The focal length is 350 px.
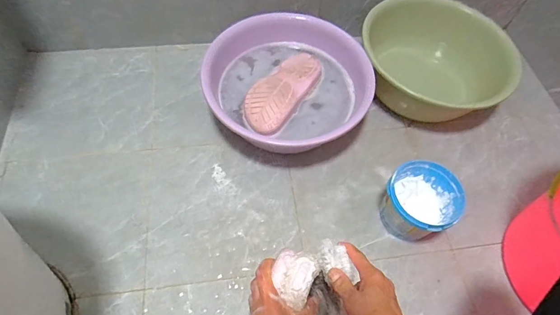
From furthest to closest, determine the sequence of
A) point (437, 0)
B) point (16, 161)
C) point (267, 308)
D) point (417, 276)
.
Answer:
point (437, 0)
point (16, 161)
point (417, 276)
point (267, 308)

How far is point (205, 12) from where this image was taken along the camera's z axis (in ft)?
2.803

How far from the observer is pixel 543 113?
0.865 meters

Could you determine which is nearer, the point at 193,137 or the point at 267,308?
the point at 267,308

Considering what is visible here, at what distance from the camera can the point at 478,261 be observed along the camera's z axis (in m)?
0.688

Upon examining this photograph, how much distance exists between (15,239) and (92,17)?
59.8 centimetres

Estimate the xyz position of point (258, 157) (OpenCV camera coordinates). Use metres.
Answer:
(-0.048, -0.001, 0.779)

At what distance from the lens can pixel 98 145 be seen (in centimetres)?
77.2

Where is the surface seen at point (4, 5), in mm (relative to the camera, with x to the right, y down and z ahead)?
(-595, -328, 753)

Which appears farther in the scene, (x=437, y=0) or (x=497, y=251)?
(x=437, y=0)

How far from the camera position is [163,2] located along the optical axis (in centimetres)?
80.4

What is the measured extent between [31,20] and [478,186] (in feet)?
3.506

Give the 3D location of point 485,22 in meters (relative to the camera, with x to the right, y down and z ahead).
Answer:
(0.477, -0.314, 0.811)

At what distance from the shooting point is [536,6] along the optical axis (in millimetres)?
886

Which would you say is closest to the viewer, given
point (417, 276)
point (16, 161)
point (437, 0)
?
point (417, 276)

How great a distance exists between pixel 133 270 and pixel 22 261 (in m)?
0.232

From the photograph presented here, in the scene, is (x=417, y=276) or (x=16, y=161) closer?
(x=417, y=276)

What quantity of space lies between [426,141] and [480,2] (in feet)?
1.368

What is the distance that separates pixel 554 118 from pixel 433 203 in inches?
17.52

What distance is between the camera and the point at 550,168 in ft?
2.590

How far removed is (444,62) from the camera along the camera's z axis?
88.3 centimetres

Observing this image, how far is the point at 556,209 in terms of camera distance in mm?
538

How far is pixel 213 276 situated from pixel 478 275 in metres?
0.511
